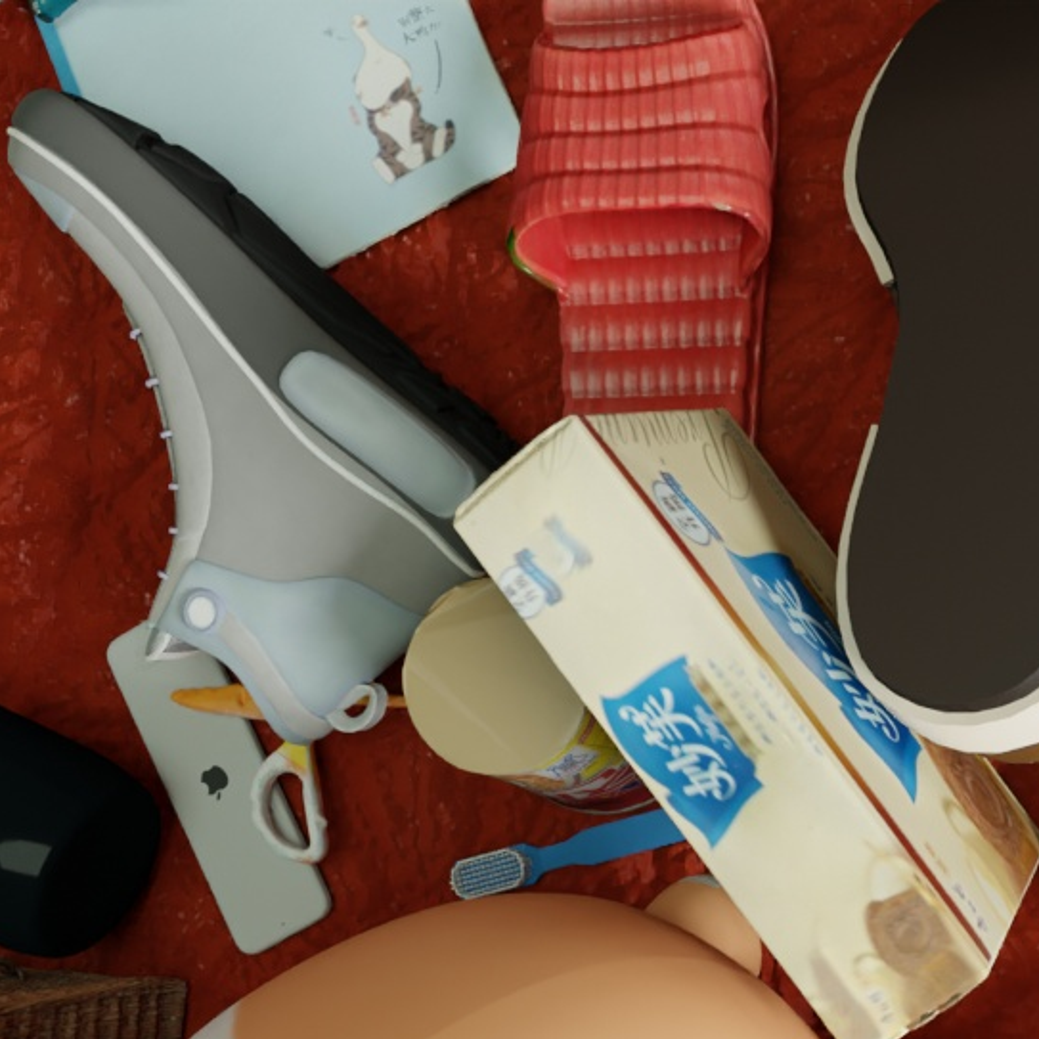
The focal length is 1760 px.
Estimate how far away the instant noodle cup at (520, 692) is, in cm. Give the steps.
Edge pixels: (447, 591), (614, 813)
Actual size parallel to the image plane ≈ 10.1 cm
Size in pixels = √((614 − 447)² + (813 − 591)²) = 278 px
Distance = focal length × actual size ÷ size in pixels = 1760 × 10.1 ÷ 278 = 63.9 cm
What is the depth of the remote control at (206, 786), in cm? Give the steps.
Edge pixels: (145, 619), (290, 937)
Actual size parallel to the image plane ≈ 14.5 cm
Size in pixels = √((290 − 145)² + (937 − 619)²) = 349 px
Distance = focal length × actual size ÷ size in pixels = 1760 × 14.5 ÷ 349 = 73.1 cm
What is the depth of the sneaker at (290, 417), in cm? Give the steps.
Edge pixels: (9, 145), (480, 574)
Actual size parallel to the image plane ≈ 24.8 cm
Size in pixels = √((480 − 9)² + (574 − 145)²) = 637 px
Distance = focal length × actual size ÷ size in pixels = 1760 × 24.8 ÷ 637 = 68.5 cm
